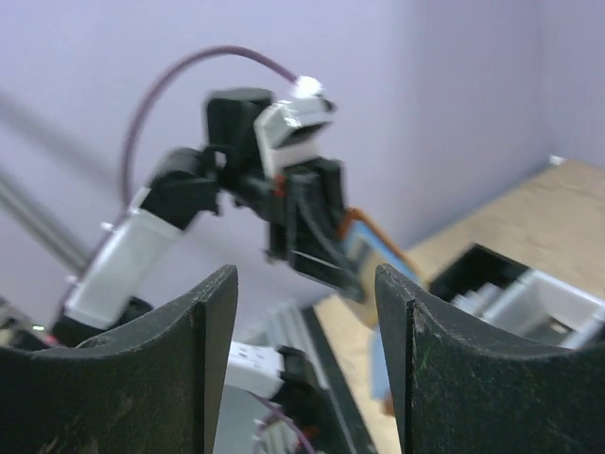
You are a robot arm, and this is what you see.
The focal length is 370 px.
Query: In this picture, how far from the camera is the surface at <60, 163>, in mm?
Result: 629
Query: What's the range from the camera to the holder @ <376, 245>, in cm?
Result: 28.5
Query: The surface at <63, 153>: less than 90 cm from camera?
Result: yes
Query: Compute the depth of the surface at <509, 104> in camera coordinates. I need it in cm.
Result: 81.9
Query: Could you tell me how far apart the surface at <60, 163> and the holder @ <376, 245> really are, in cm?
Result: 60.4
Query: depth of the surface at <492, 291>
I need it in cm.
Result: 66.8
